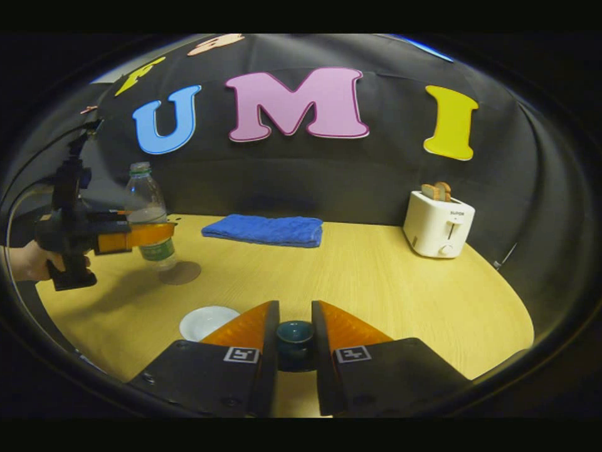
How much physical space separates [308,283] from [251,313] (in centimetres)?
26.1

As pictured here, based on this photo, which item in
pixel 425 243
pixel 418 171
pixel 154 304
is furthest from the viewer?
pixel 418 171

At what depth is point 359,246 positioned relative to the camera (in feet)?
1.652

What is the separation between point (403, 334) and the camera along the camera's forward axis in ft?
0.735

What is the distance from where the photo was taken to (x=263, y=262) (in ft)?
1.445

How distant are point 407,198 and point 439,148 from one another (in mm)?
207

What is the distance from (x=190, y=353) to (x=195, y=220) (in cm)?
71.7

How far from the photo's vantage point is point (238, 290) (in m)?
0.342

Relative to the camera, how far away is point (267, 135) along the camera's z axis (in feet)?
1.662

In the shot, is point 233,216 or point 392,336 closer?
point 392,336

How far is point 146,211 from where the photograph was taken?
0.814 ft

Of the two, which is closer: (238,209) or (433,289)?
(433,289)

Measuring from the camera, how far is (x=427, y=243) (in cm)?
40.3

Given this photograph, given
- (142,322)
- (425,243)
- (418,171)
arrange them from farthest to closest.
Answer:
(418,171) > (425,243) > (142,322)

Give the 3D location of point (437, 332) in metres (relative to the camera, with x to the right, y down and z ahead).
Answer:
(0.210, 0.180, 0.211)

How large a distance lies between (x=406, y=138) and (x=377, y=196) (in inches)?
8.61

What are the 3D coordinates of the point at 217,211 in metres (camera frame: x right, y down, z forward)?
(-0.304, -0.063, 0.690)

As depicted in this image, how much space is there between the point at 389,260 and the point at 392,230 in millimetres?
198

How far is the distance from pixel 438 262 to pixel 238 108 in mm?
706

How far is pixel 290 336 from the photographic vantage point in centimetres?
9.8

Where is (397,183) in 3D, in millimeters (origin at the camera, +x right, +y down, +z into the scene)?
(283, -142, 529)

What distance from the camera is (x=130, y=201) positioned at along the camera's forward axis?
22.8 cm

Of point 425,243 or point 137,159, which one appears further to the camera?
point 137,159
